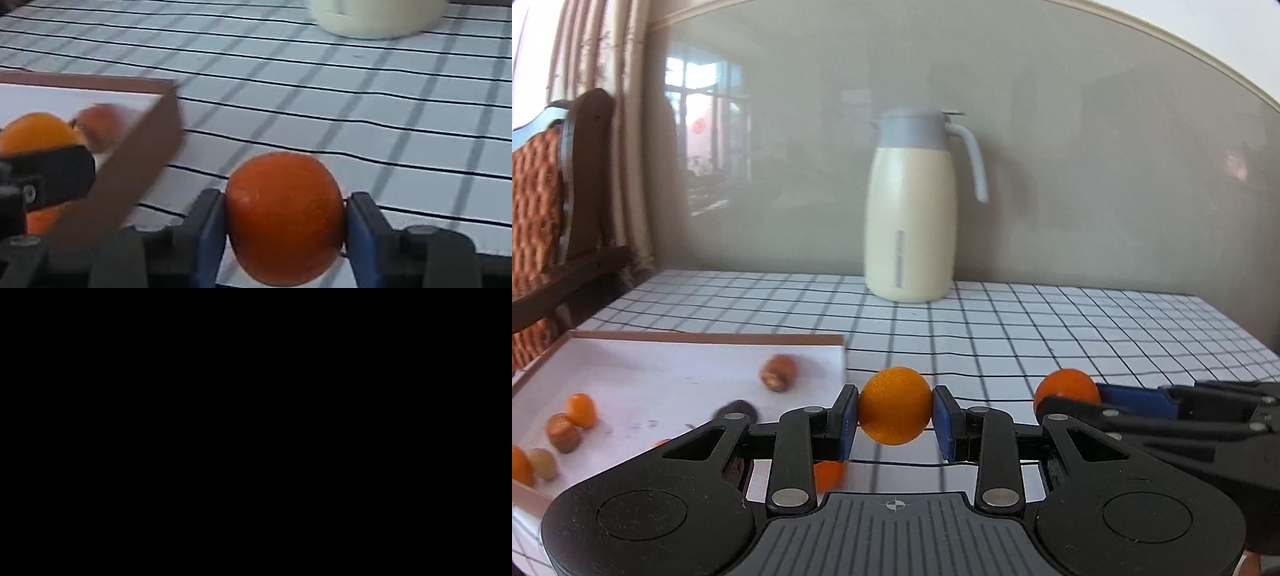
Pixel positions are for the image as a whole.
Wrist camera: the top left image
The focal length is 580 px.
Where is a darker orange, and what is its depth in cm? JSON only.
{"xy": [285, 218], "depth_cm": 12.7}
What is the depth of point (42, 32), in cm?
63.1
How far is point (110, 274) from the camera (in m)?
0.078
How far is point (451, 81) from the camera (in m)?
0.419
